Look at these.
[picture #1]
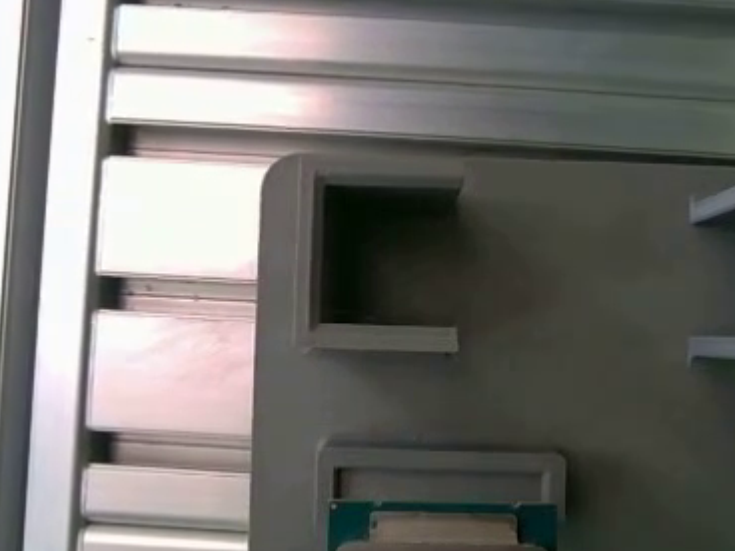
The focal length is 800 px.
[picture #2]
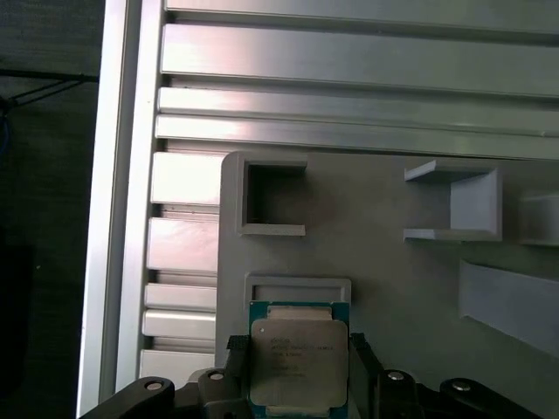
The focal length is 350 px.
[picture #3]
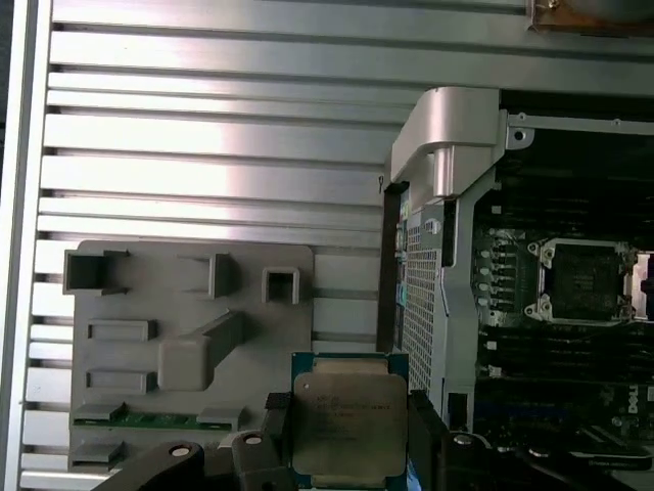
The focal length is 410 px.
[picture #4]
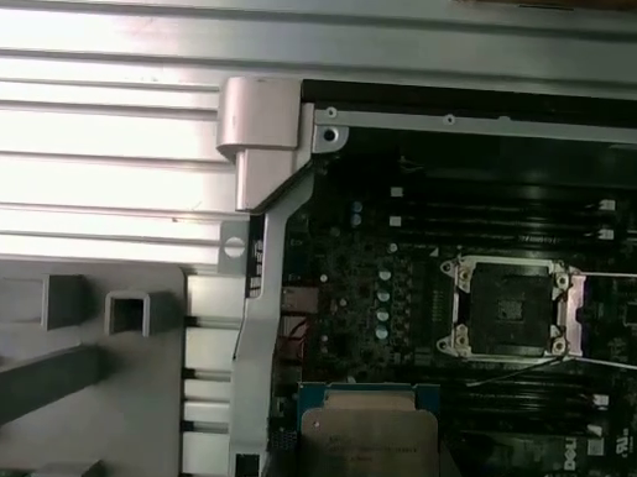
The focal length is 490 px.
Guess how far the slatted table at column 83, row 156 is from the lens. approx. 0.388 m
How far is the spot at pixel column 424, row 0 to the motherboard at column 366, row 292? approx. 0.232 m
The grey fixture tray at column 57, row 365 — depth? approx. 0.318 m
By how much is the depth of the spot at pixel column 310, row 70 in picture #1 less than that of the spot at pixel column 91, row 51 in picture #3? 0.173 m
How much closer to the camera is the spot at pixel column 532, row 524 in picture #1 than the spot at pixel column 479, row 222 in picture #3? 0.195 m
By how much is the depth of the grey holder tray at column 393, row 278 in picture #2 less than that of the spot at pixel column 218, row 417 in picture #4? 0.169 m
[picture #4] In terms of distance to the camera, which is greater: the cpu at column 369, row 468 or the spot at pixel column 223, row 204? the spot at pixel column 223, row 204
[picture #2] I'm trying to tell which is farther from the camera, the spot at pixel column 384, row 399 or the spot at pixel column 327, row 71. the spot at pixel column 327, row 71
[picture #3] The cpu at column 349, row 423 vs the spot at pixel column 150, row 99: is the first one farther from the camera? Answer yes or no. no
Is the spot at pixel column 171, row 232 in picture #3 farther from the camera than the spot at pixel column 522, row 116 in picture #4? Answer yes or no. yes
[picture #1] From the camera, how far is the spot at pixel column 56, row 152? approx. 0.209 m
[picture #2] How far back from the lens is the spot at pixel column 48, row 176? approx. 1.075 m
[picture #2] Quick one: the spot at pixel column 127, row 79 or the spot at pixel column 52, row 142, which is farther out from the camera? the spot at pixel column 52, row 142
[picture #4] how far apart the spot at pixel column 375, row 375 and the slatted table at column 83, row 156 approx. 0.278 m
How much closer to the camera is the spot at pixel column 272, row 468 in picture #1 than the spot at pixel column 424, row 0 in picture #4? 0.190 m
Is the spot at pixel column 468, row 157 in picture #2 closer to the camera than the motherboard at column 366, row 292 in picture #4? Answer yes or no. yes
